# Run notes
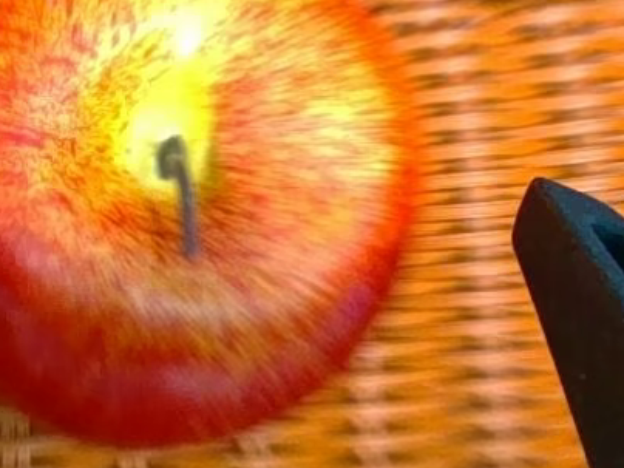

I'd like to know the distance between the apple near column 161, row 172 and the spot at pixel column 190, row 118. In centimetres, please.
0.8
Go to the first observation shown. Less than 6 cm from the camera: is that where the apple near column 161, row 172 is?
no
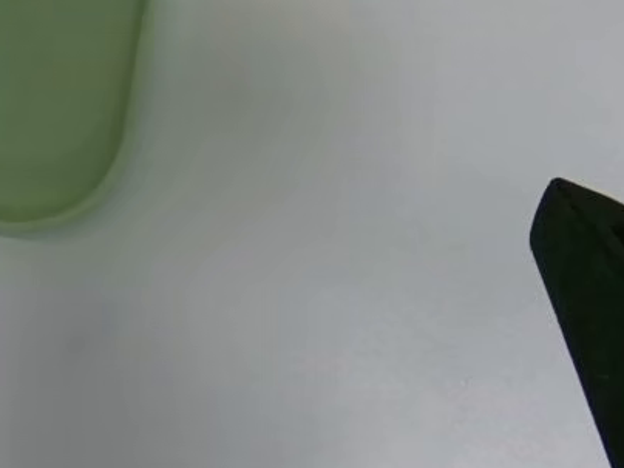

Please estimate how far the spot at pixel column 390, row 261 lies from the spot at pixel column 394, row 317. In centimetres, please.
1.6
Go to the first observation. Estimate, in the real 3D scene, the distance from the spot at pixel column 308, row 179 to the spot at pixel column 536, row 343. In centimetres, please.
9.7
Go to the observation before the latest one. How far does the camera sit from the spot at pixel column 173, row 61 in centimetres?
13.3
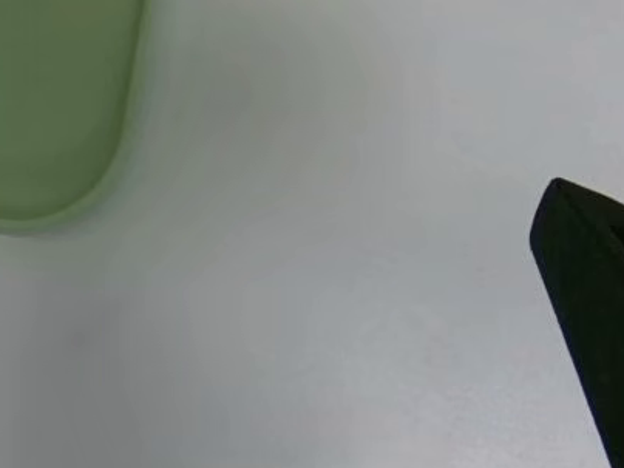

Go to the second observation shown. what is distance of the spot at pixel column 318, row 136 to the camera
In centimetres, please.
30.6
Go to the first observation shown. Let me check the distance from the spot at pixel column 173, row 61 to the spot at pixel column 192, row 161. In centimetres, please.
1.4
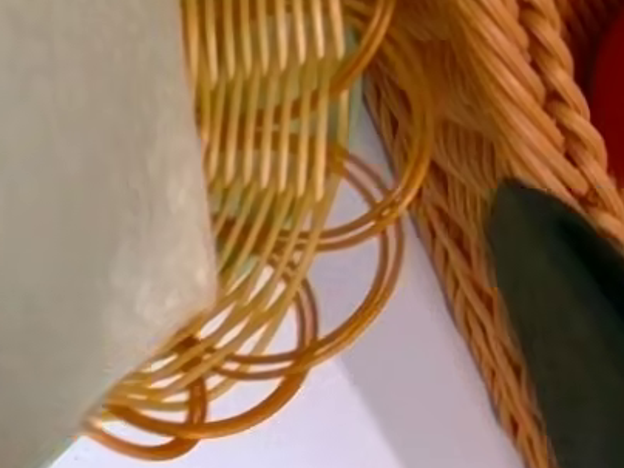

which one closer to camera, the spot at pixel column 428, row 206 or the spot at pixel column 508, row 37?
spot at pixel column 508, row 37
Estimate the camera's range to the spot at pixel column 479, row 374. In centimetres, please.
33.7
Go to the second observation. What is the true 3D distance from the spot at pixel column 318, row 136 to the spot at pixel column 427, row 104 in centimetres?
3.2
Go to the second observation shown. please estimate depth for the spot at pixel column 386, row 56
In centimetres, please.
30.7
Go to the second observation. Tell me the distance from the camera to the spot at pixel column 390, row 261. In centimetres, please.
30.6
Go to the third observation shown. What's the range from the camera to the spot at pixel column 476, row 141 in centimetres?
30.6
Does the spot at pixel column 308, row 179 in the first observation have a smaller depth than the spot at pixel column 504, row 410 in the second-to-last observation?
yes
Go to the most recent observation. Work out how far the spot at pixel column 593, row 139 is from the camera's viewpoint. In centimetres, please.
19.9
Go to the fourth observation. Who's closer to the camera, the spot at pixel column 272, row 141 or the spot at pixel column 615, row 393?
spot at pixel column 615, row 393
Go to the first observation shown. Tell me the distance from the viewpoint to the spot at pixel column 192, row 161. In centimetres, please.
13.2
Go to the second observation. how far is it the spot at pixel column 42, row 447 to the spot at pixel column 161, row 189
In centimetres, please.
8.9
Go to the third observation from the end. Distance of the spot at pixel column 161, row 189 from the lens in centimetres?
30.5
